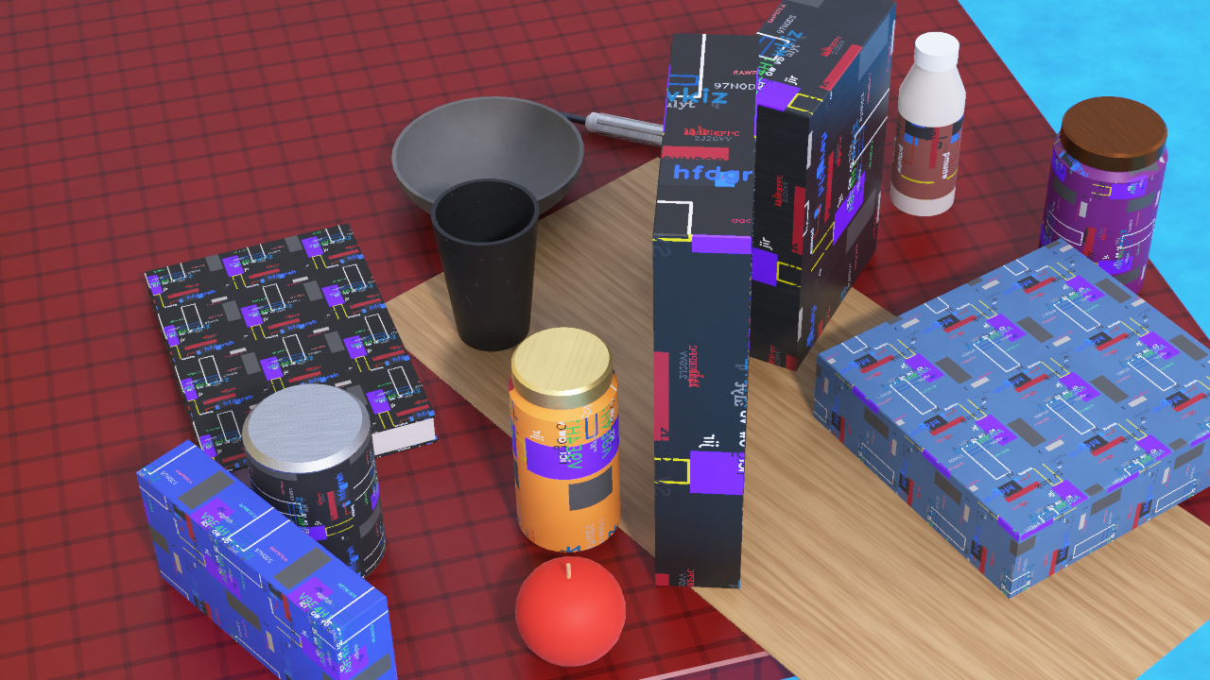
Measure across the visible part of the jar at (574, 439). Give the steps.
Actual span ~ 6.2 cm
Opposite edges: (512, 441), (618, 438)
Apparent span = sqrt((618 - 512)**2 + (441 - 438)**2) = 106 px
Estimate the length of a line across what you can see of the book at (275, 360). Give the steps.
Actual span ~ 14.8 cm
Opposite edges: (178, 385), (397, 331)
Apparent span = sqrt((397 - 178)**2 + (385 - 331)**2) = 226 px
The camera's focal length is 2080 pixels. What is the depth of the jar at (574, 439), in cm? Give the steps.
Depth = focal length * actual span / apparent span = 2080 * 6.2 / 106 = 121.7 cm
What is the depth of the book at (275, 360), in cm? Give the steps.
Depth = focal length * actual span / apparent span = 2080 * 14.8 / 226 = 136.2 cm
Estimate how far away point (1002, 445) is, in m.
1.255
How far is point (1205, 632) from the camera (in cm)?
217.2
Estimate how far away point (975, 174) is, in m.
1.550
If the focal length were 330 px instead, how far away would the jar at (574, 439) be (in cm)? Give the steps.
Depth = focal length * actual span / apparent span = 330 * 6.2 / 106 = 19.3 cm
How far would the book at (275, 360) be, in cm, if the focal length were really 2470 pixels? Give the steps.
Depth = focal length * actual span / apparent span = 2470 * 14.8 / 226 = 161.8 cm
